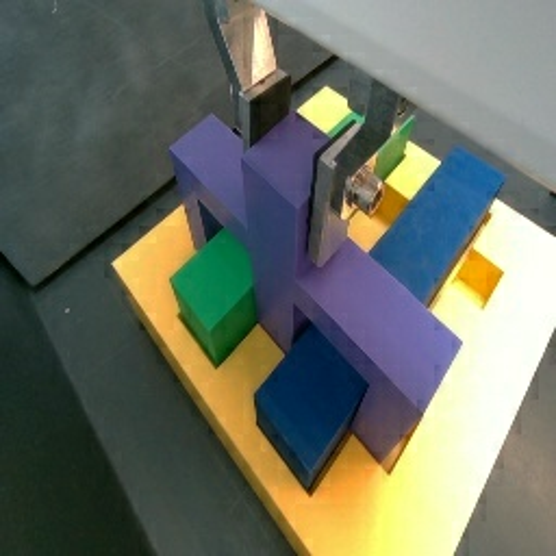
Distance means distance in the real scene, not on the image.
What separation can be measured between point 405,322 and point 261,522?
0.136 meters

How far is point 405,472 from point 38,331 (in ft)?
0.882

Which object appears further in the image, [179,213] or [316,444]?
[179,213]

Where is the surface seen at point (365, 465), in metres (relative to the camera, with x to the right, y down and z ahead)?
(0.048, 0.070, 0.171)

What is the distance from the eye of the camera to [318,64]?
16.91 inches

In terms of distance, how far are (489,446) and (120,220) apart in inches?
12.59

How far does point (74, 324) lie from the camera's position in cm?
27.6

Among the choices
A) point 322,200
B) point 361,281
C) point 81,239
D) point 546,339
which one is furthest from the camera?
point 81,239

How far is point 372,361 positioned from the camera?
0.422 ft

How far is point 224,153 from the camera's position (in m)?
0.183

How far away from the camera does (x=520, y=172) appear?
1.137ft

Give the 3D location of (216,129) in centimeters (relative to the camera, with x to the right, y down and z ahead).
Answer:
(-3.1, -6.4, 19.3)

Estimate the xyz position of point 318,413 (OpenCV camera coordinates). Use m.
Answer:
(0.021, 0.046, 0.155)

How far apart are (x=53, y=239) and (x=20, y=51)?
0.116 m

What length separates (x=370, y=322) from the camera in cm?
13.5

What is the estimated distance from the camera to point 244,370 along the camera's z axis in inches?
7.72

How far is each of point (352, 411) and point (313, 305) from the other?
1.79 inches

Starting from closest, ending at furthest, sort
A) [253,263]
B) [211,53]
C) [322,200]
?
[322,200] < [253,263] < [211,53]

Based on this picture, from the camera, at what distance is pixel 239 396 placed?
18.9 centimetres

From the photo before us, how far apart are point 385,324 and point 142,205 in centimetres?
27.5

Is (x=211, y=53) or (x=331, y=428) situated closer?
(x=331, y=428)

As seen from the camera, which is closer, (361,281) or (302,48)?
(361,281)

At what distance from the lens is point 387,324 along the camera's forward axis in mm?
135
